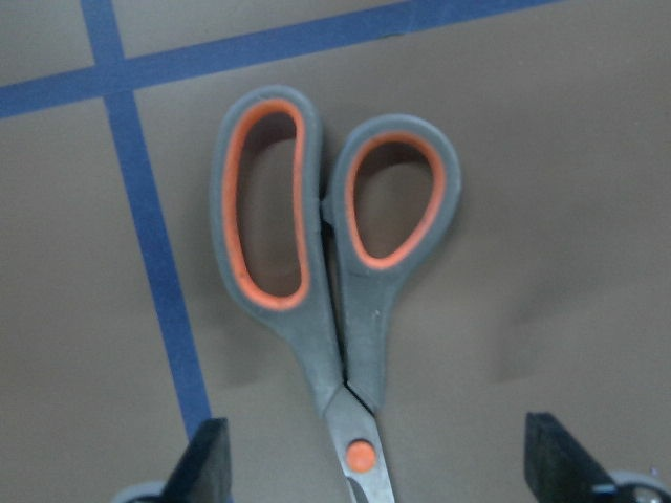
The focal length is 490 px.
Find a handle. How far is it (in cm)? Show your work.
Pixel: (299, 314)
Edges: (216, 256), (321, 247)
Apparent span = √((321 − 216)² + (256 − 247)²) = 105 px
Physical span ≈ 3.4 cm
Depth = focal length × physical span / apparent span = 490 × 3.4 / 105 = 15.9 cm
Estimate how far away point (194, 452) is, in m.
0.125
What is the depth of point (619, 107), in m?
0.160
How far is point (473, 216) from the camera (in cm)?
16.3
